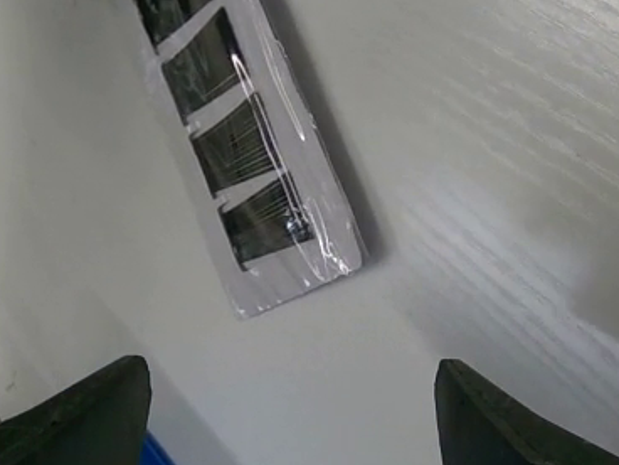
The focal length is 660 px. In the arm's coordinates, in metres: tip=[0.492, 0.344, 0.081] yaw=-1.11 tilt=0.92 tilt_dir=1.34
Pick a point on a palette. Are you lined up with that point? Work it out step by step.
Palette: pixel (251, 137)
Where the gripper would land, going straight down: (434, 308)
Gap right in the image ≈ -0.076 m
Gap up in the image ≈ 0.040 m
Image right, in the arm's axes = (cos(yaw), sin(yaw)) = (cos(-1.11), sin(-1.11)) = (0.445, -0.896)
Image up, in the arm's axes = (-sin(yaw), cos(yaw)) = (0.896, 0.445)
Move = gap right × image right + gap up × image up = -0.076 × (0.445, -0.896) + 0.040 × (0.896, 0.445) = (0.002, 0.086) m
Target = tip + move = (0.492, 0.344) + (0.002, 0.086) = (0.494, 0.430) m
Length of the move = √(0.002² + 0.086²) = 0.086 m
Lined up (within 0.02 m)? 0.086 ≥ 0.02, so no
